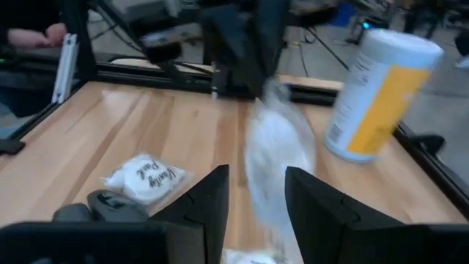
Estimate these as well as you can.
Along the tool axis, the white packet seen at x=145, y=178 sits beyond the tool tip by 0.183 meters.
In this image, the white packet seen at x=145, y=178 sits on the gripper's left.
